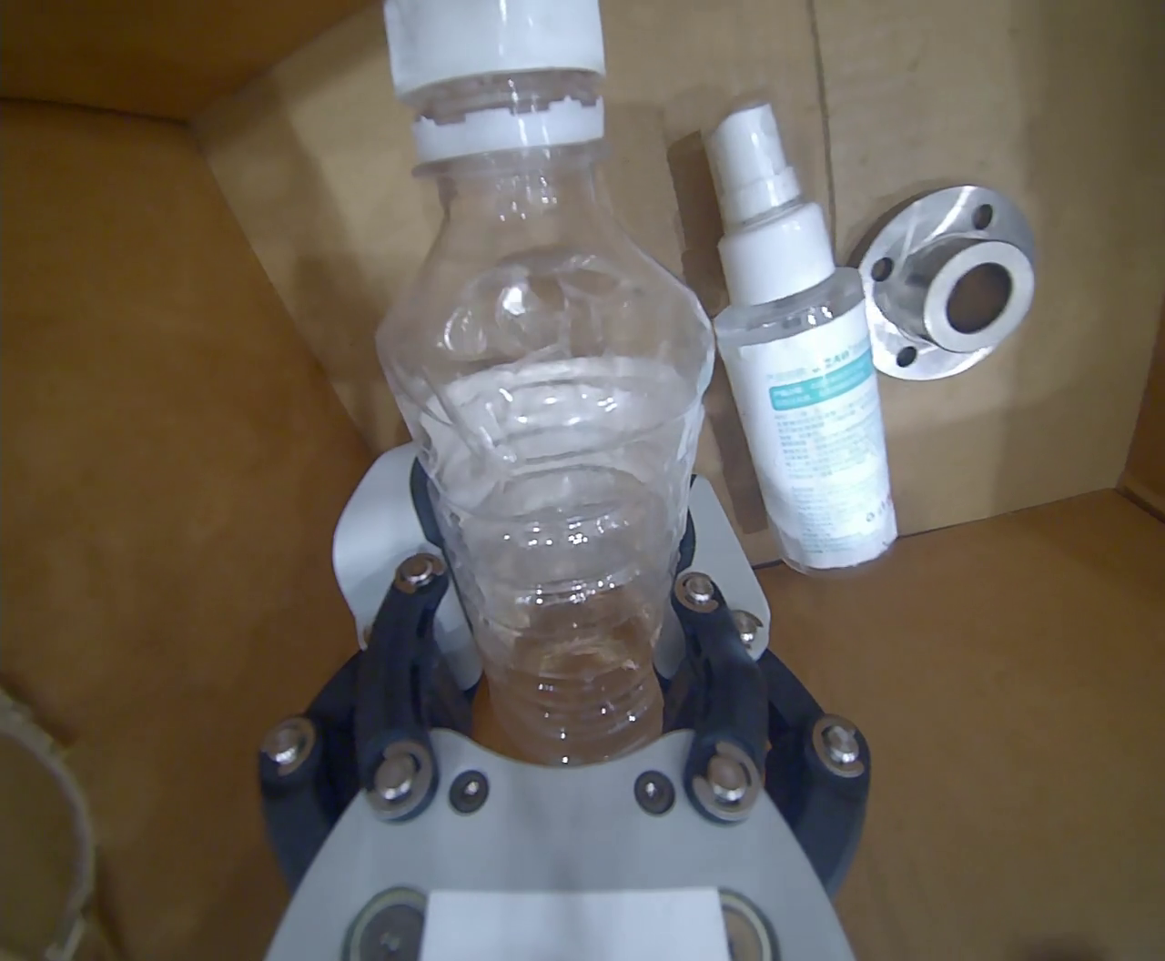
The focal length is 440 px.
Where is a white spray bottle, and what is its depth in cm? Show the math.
Location: (805, 400)
Edges: (758, 106), (828, 571)
Apparent size = √((828 - 758)² + (571 - 106)²) = 470 px
Actual size ≈ 12.6 cm
Distance = focal length × actual size / apparent size = 440 × 12.6 / 470 = 11.8 cm
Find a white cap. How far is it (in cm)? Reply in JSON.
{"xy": [493, 37], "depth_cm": 5.4}
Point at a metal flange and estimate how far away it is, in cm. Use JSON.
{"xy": [951, 282], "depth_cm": 10.6}
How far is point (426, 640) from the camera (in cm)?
8.2
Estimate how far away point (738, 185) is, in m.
0.10
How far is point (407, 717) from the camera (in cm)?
6.6
